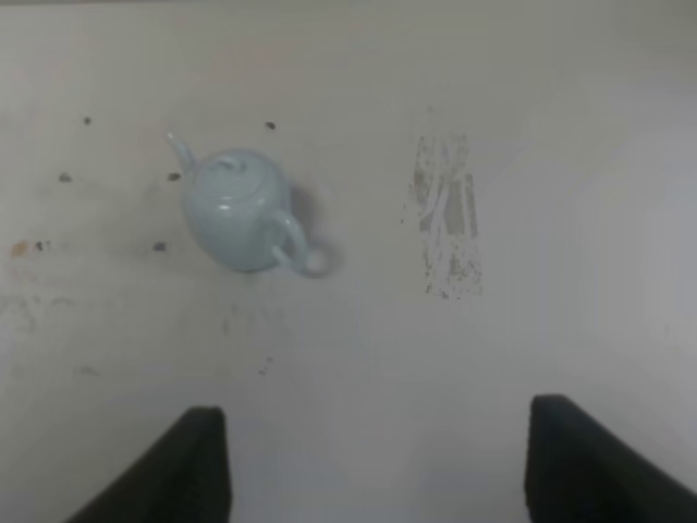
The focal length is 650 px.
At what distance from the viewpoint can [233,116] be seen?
56.8 cm

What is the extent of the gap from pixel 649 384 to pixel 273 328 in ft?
0.760

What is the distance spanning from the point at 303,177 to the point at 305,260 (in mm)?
90

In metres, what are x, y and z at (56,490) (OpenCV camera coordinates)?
(-0.162, 0.125, 0.368)

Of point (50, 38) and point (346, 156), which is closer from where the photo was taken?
point (346, 156)

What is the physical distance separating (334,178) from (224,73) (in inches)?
6.94

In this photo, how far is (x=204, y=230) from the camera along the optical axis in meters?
0.416

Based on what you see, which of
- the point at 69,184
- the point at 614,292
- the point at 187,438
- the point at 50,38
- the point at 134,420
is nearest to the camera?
the point at 187,438

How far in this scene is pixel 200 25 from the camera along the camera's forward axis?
25.96 inches

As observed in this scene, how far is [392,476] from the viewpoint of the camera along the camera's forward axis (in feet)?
1.192

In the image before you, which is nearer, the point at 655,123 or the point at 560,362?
the point at 560,362

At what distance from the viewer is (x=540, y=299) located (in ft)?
1.428

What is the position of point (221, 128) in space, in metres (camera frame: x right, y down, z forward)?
(-0.107, -0.117, 0.558)

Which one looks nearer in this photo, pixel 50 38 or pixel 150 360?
pixel 150 360

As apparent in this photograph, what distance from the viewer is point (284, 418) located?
0.389 m

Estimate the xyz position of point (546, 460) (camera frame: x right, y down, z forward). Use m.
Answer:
(0.036, 0.035, 0.120)

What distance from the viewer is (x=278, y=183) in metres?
0.423

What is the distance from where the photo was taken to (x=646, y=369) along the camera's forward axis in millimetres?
398

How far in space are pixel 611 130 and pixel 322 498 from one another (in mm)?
369

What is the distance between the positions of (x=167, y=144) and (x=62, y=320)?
7.03 inches

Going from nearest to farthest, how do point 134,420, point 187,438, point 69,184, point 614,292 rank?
1. point 187,438
2. point 134,420
3. point 614,292
4. point 69,184

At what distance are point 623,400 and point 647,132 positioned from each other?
0.806 ft

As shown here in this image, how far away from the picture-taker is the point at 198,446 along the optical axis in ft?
0.370
